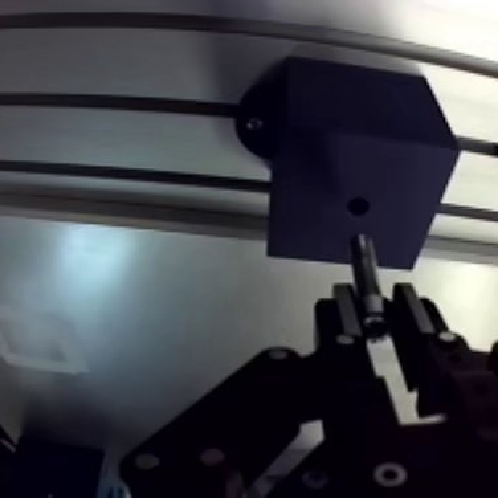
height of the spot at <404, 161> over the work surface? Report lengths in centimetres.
6.6
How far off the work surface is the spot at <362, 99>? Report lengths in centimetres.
3.6
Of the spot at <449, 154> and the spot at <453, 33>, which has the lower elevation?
spot at <453, 33>
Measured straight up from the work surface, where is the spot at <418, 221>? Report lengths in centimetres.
6.6
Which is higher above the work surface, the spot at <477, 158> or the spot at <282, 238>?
spot at <282, 238>
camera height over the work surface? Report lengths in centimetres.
24.6
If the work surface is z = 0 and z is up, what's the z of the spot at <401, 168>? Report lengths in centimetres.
6.7
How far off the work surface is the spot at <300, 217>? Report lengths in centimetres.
6.6
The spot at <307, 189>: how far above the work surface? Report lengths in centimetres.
6.7
